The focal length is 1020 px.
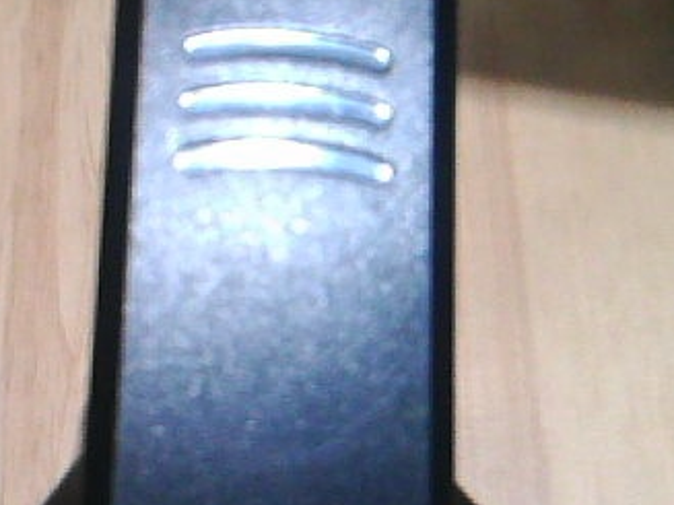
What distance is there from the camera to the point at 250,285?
81mm

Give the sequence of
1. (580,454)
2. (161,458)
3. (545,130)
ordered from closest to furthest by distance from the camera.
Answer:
(161,458), (580,454), (545,130)

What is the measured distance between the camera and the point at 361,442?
8.0 centimetres

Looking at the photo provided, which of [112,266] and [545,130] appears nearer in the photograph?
[112,266]

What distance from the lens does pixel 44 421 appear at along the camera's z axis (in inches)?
7.80

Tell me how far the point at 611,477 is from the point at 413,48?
0.15 meters

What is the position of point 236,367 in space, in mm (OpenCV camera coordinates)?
(-8, 9, 80)

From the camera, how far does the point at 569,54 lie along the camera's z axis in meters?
0.26

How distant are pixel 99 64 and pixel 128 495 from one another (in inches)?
6.98

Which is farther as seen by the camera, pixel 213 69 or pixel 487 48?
pixel 487 48

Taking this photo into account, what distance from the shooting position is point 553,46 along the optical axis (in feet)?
0.85

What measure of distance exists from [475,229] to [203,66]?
0.15m

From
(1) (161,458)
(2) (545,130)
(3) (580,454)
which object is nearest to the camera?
(1) (161,458)

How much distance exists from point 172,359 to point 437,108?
0.103 ft

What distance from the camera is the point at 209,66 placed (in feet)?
0.28

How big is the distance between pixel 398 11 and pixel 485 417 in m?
0.14

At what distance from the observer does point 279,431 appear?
3.11 inches

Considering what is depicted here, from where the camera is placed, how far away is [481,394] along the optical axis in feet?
0.70

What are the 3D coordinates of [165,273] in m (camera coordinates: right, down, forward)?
(-0.014, 0.002, 0.081)

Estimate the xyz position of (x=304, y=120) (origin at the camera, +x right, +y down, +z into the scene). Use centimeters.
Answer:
(-0.3, -1.1, 8.6)

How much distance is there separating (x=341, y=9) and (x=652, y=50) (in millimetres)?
194

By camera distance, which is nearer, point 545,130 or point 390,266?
point 390,266

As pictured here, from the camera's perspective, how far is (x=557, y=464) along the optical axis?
0.21m
